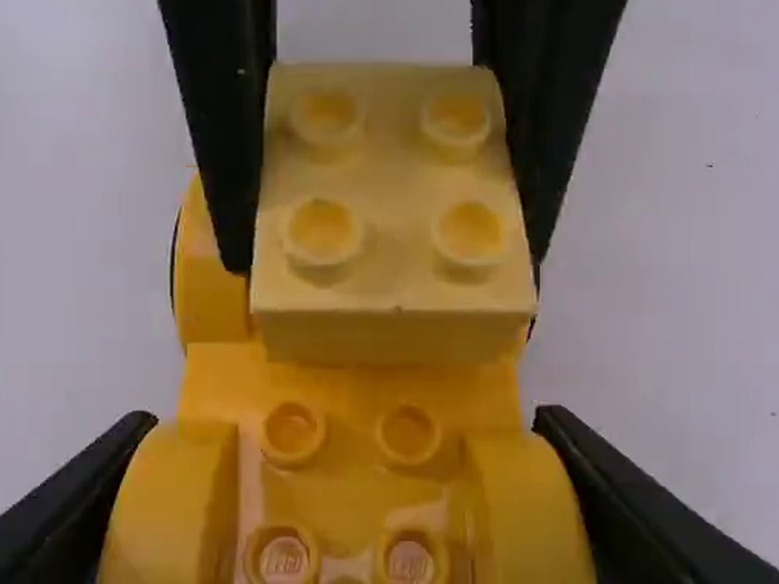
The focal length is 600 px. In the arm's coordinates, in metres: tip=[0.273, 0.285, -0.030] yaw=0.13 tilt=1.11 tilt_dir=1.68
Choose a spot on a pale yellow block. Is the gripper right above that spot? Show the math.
Pale yellow block: at (393, 201)
Where the gripper would land: (352, 443)
Offset right in the picture ~ 0.004 m
Offset up in the picture ~ 0.017 m
Picture right, in the arm's axes = (cos(yaw), sin(yaw)) = (cos(0.13), sin(0.13)) = (0.992, 0.130)
Picture up, in the arm's axes = (-sin(yaw), cos(yaw)) = (-0.130, 0.992)
Move = offset right * picture right + offset up * picture up = 0.004 * (0.992, 0.130) + 0.017 * (-0.130, 0.992) = (0.002, 0.017) m
Target = tip + move = (0.273, 0.285) + (0.002, 0.017) = (0.275, 0.302) m
Length of the move = sqrt(0.002**2 + 0.017**2) = 0.017 m
Lined up (within 0.02 m)? 0.017 < 0.02, so yes
